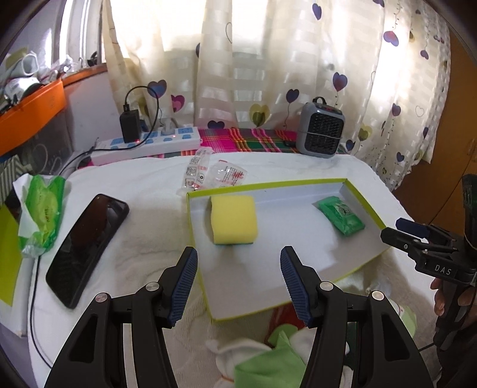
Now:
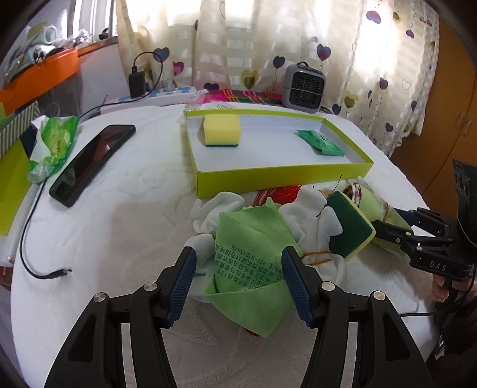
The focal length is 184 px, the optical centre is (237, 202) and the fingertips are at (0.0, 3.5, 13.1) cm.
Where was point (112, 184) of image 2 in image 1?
[111, 286]
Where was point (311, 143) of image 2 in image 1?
[332, 220]
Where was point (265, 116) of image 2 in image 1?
[282, 188]
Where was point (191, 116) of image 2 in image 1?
[194, 197]
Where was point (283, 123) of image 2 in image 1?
[302, 191]
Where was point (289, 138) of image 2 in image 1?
[309, 216]
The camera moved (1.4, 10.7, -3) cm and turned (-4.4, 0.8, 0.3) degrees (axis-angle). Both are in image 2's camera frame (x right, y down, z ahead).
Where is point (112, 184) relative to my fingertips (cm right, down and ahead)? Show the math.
Match in image 1: (111, 286)
Lens distortion: too large to triangulate
Depth by eye ≈ 18.4 cm
Right of the camera ≈ -15.1 cm
Down from the camera ≈ -2.2 cm
Offset = (right, down, depth) - fingertips = (-15.1, -2.2, 18.4) - (0.0, 3.5, 13.1) = (-15.1, -5.7, 5.3) cm
Between the fingers? no
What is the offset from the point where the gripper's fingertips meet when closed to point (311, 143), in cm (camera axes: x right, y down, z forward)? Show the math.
Match in image 1: (332, 220)
Lens distortion: too large to triangulate
Depth by eye ≈ 28.2 cm
Right of the camera ≈ 12.4 cm
Down from the camera ≈ -10.0 cm
Offset = (right, down, depth) - fingertips = (12.4, -10.0, 28.2) - (0.0, 3.5, 13.1) = (12.4, -13.5, 15.1) cm
Between the fingers? no
